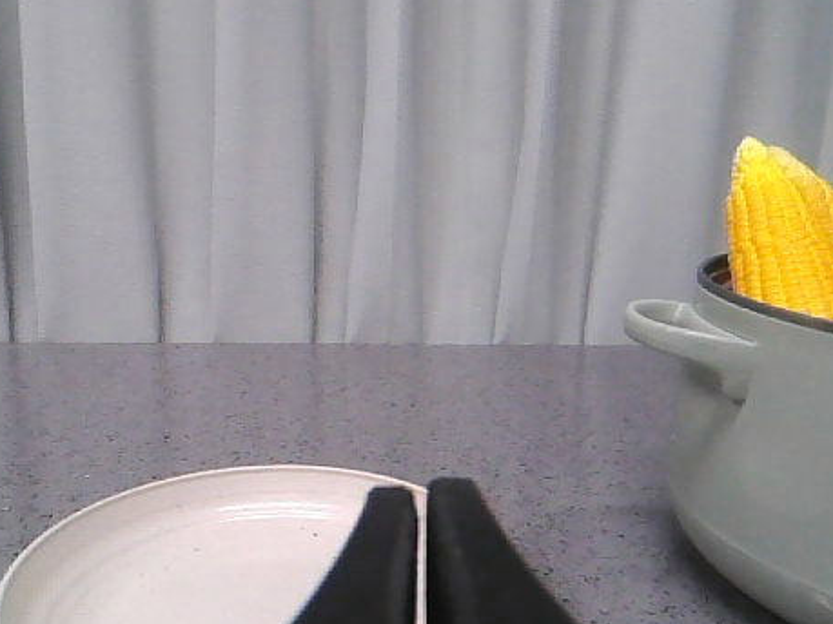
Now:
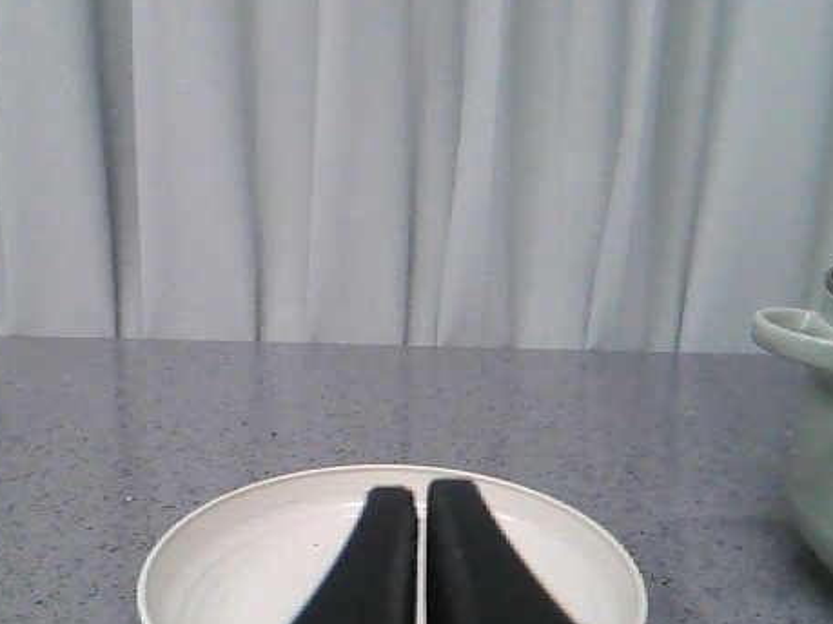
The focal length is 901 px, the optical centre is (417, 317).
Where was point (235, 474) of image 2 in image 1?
[120, 479]
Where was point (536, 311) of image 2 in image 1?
[443, 307]
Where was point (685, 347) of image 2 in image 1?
[589, 340]
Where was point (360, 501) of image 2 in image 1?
[244, 503]
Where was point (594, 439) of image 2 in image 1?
[492, 434]
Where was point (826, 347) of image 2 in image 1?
[692, 338]
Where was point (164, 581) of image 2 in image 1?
[25, 593]
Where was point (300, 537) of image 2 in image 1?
[179, 542]
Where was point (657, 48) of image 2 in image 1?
[555, 45]
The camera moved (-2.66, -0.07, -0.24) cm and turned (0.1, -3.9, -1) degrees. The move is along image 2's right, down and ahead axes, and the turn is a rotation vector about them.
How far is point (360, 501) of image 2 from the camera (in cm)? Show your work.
In image 1: (244, 503)
Lens distortion: small
Corrected for the turn = (244, 503) rotated by (-0.1, 3.9, 1) degrees = (304, 500)
Parallax in x = 304 - 360 = -56 px
Pixels from centre = 304 - 417 = -113 px
Depth = (focal length · move right - pixels from centre · move ahead) / parallax = (901 · (-2.66) - (-113) · (-0.24)) / (-56) = (-2396.66 - 27.12) / (-56) = -2423.78 / (-56) = 43.3 cm
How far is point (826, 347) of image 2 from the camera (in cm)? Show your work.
In image 1: (692, 338)
Lens distortion: small
Corrected for the turn = (692, 338) rotated by (-0.1, 3.9, 1) degrees = (760, 346)
Parallax in x = 760 - 826 = -66 px
Pixels from centre = 760 - 417 = 343 px
Depth = (focal length · move right - pixels from centre · move ahead) / parallax = (901 · (-2.66) - 343 · (-0.24)) / (-66) = (-2396.66 - (-82.32)) / (-66) = -2314.34 / (-66) = 35.1 cm
